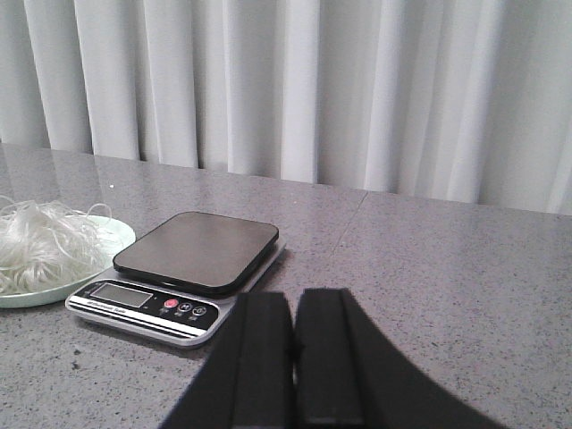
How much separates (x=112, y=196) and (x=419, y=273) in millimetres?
481

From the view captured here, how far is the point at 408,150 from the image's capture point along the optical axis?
71.6cm

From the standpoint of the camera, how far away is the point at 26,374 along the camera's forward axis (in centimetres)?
34.8

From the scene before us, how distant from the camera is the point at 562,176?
63.9 cm

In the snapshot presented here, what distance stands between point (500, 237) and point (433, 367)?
0.285m

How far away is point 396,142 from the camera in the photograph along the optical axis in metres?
0.708

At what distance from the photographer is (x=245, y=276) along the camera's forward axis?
0.423 m

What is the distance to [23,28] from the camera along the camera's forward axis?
903mm

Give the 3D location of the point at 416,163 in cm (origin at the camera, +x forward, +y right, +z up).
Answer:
(71.9, 21.6, 6.7)

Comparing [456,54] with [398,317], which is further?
[456,54]

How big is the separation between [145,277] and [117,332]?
5.5 centimetres

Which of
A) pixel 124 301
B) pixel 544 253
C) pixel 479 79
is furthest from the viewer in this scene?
pixel 479 79

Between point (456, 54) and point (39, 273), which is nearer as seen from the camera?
point (39, 273)

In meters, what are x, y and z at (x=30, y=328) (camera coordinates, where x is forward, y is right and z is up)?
(0.399, -0.227, -0.111)

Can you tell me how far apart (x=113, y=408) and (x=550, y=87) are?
25.70 inches

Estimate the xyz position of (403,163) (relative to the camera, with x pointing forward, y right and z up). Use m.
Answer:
(0.726, 0.198, 0.068)

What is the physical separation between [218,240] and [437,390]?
420 mm

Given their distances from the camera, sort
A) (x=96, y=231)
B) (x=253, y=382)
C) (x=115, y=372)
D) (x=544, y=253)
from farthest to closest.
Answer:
(x=544, y=253) → (x=96, y=231) → (x=115, y=372) → (x=253, y=382)

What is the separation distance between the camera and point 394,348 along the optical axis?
82 millimetres

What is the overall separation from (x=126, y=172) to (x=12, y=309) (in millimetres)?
425

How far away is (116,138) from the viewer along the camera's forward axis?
2.912 feet

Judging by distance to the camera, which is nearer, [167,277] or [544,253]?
[167,277]

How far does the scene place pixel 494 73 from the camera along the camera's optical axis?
0.619 meters
